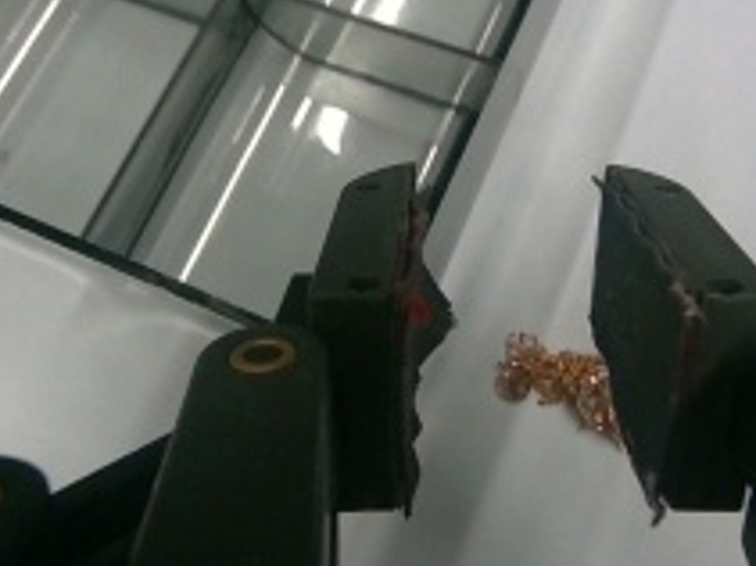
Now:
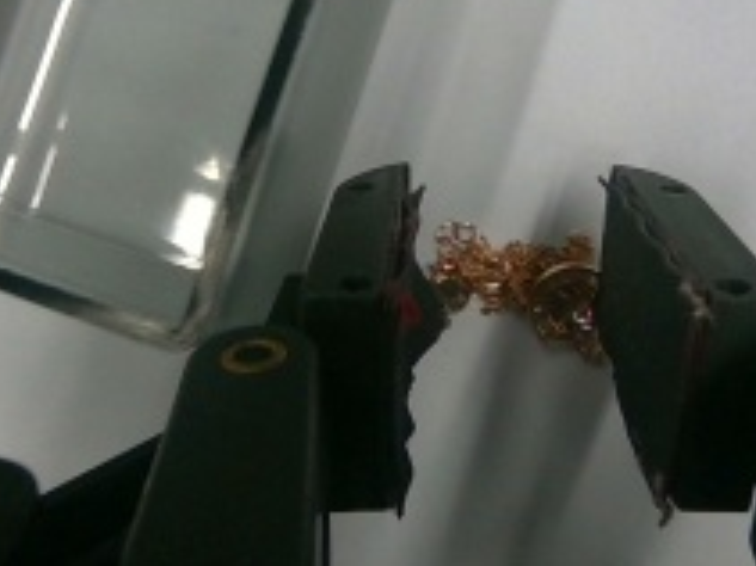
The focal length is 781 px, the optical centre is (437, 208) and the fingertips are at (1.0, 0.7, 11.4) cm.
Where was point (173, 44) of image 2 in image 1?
[320, 190]
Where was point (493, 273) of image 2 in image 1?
[549, 370]
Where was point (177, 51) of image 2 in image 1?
[322, 196]
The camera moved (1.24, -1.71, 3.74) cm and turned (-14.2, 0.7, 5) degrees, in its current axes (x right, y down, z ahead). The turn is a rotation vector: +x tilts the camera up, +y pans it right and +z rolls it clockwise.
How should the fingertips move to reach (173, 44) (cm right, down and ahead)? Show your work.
Same point in image 1: (320, 190)
Lens distortion: small
With the camera's turn undone = (320, 190) rotated by (14.2, -0.7, -5) degrees = (296, 2)
Parallax in x = 296 − 173 = 123 px
Pixels from centre = 296 − 437 = -141 px
Depth = (focal length × move right − pixels from centre × move ahead) ÷ parallax = (781 × 1.24 − (-141) × 3.74) ÷ 123 = (968.44 − (-527.34)) ÷ 123 = 1495.78 ÷ 123 = 12.2 cm
Right of the camera = (x − centre x) × depth ÷ focal length = (173 − 437) × 12.2 ÷ 781 = -4.1 cm
Down from the camera = (y − centre y) × depth ÷ focal length = (44 − 208) × 12.2 ÷ 781 = -2.6 cm
Offset = (right, down, depth) − fingertips = (-4.1, -2.6, 12.2) − (1.0, 0.7, 11.4) = (-5.1, -3.3, 0.8) cm
Between the fingers? no
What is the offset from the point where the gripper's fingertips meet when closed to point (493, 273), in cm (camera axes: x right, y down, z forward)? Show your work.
Same point in image 1: (549, 370)
Lens distortion: small
With the camera's turn undone = (549, 370) rotated by (14.2, -0.7, -5) degrees = (542, 165)
Parallax in y = 165 − 273 = -108 px
Pixels from centre = 165 − 208 = -43 px
Depth = (focal length × move down − pixels from centre × move ahead) ÷ parallax = (781 × (-1.71) − (-43) × 3.74) ÷ (-108) = (-1335.51 − (-160.82)) ÷ (-108) = -1174.69 ÷ (-108) = 10.9 cm
Right of the camera = (x − centre x) × depth ÷ focal length = (493 − 437) × 10.9 ÷ 781 = 0.8 cm
Down from the camera = (y − centre y) × depth ÷ focal length = (273 − 208) × 10.9 ÷ 781 = 0.9 cm
Offset = (right, down, depth) − fingertips = (0.8, 0.9, 10.9) − (1.0, 0.7, 11.4) = (-0.2, 0.2, -0.5) cm
Between the fingers? yes
